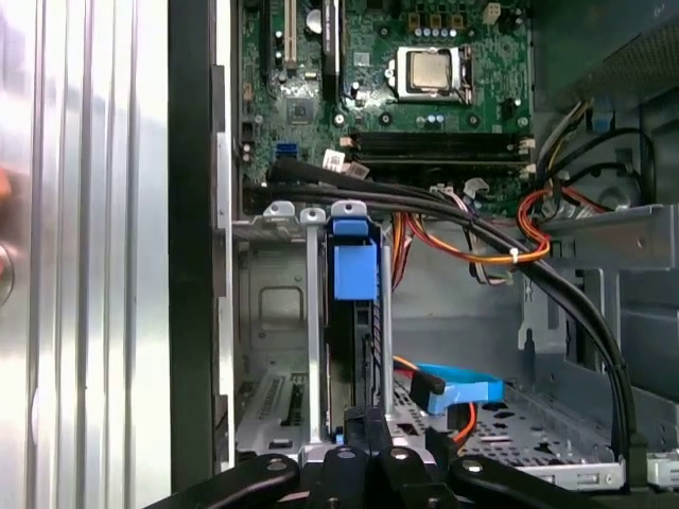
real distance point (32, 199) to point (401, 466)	15.2 inches.
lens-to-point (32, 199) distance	13.9 inches.
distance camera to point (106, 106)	14.1 inches.
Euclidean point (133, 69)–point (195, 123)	9.2 inches.
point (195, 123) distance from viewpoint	7.3 inches.
